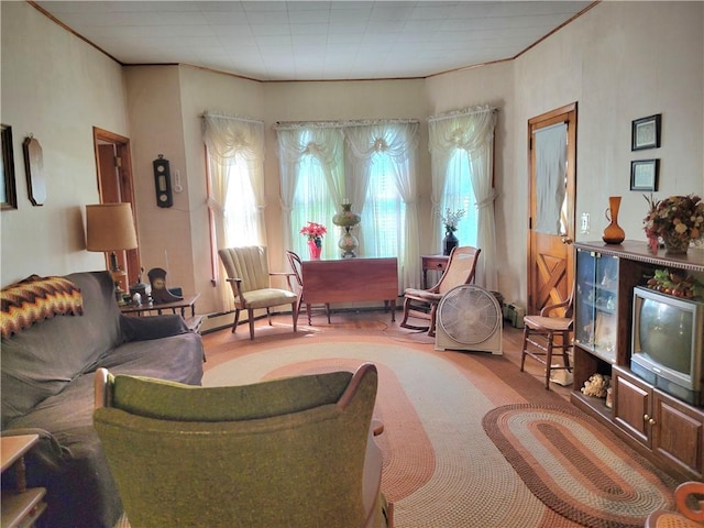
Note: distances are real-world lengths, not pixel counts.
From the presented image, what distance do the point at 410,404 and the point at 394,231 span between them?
2.84 metres

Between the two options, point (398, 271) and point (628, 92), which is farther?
point (398, 271)

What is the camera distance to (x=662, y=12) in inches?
110

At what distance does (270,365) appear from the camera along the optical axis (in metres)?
3.97

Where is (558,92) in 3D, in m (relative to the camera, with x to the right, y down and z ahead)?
(1.72, -1.43, 4.06)

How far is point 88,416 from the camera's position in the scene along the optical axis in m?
2.06

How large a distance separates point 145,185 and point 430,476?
3.86 m

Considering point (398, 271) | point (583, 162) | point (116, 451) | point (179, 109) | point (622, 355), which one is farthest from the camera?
point (398, 271)

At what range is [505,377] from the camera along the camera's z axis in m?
3.58

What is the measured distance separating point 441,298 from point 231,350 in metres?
1.95

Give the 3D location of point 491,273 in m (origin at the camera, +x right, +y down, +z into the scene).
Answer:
(1.49, 0.10, 5.22)

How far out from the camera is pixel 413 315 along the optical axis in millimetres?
4973

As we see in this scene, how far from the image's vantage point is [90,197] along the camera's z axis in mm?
3801

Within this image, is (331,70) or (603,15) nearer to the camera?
(603,15)

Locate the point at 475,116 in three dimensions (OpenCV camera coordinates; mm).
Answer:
(1303, -1558, 5129)

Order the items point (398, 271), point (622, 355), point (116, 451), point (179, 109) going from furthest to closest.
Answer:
point (398, 271) > point (179, 109) > point (622, 355) > point (116, 451)

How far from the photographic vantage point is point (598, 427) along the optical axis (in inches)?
109

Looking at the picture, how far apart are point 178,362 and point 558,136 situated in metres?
3.43

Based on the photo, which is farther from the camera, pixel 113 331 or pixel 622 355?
pixel 113 331

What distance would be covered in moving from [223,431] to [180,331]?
7.95ft

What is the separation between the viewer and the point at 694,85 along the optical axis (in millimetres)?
2578

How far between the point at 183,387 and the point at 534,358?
10.8 ft

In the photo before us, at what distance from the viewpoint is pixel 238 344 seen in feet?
15.1
